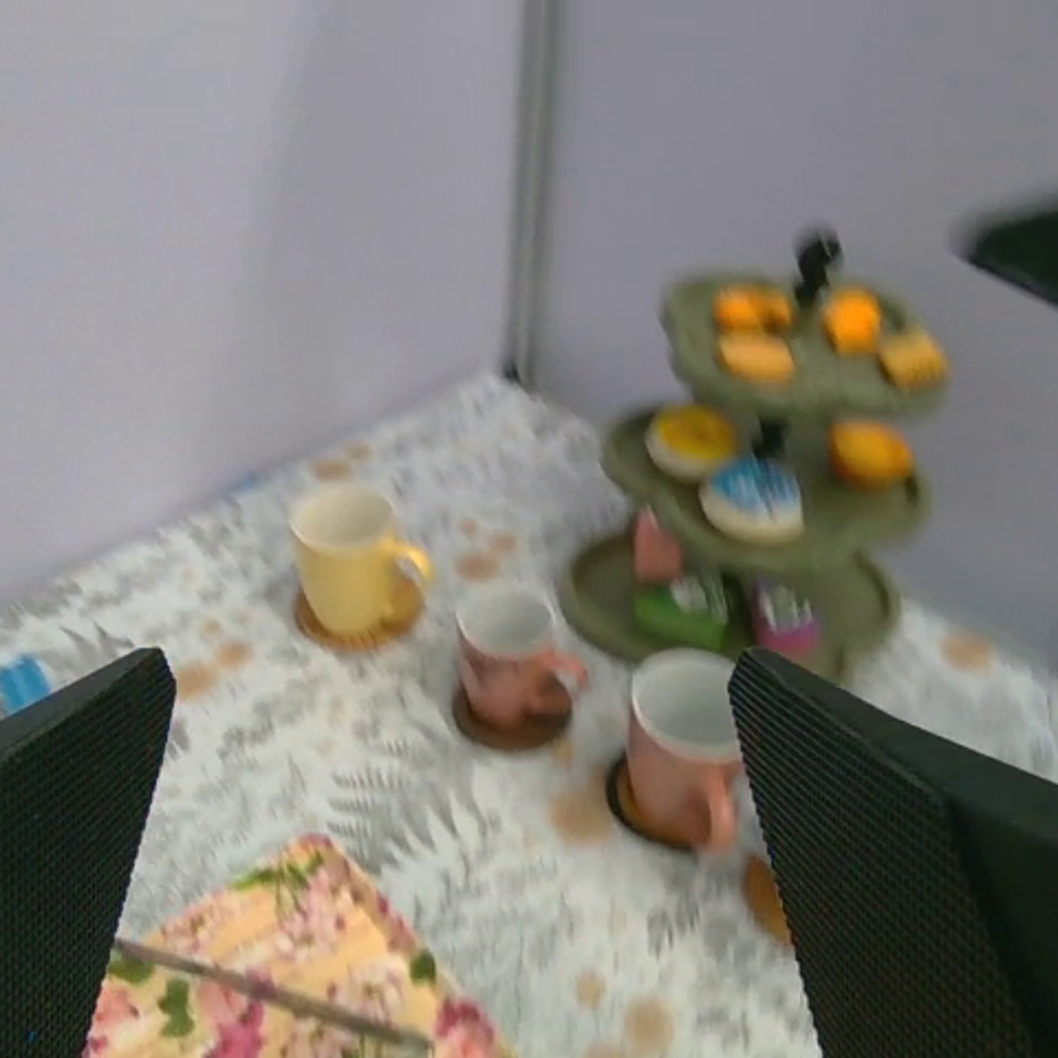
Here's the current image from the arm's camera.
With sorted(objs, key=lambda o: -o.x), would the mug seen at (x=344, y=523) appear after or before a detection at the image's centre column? after
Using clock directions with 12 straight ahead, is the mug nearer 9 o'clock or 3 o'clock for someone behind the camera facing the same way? 9 o'clock
